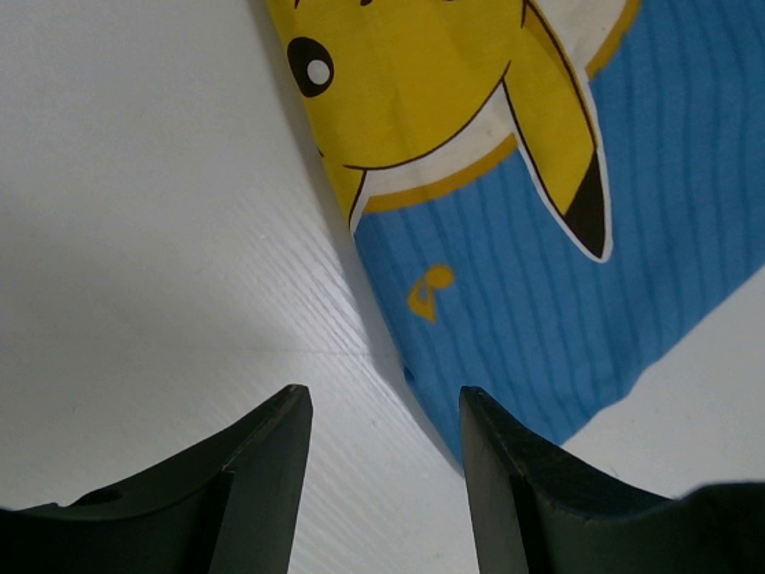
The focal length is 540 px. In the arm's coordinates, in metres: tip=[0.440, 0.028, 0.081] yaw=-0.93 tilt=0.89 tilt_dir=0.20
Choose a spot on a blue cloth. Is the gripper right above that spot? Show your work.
Blue cloth: at (716, 95)
Spot straight below the gripper: (310, 364)
Offset right in the picture ≈ 0.152 m
Offset up in the picture ≈ 0.104 m
Picture right, in the arm's axes = (cos(yaw), sin(yaw)) = (cos(-0.93), sin(-0.93)) = (0.598, -0.802)
Picture up, in the arm's axes = (-sin(yaw), cos(yaw)) = (0.802, 0.598)
Move = offset right × picture right + offset up × picture up = 0.152 × (0.598, -0.802) + 0.104 × (0.802, 0.598) = (0.174, -0.060) m
Goal = tip + move = (0.440, 0.028) + (0.174, -0.060) = (0.614, -0.032) m
Length of the move = √(0.174² + (-0.060)²) = 0.184 m
Lined up (within 0.02 m)? 0.184 ≥ 0.02, so no
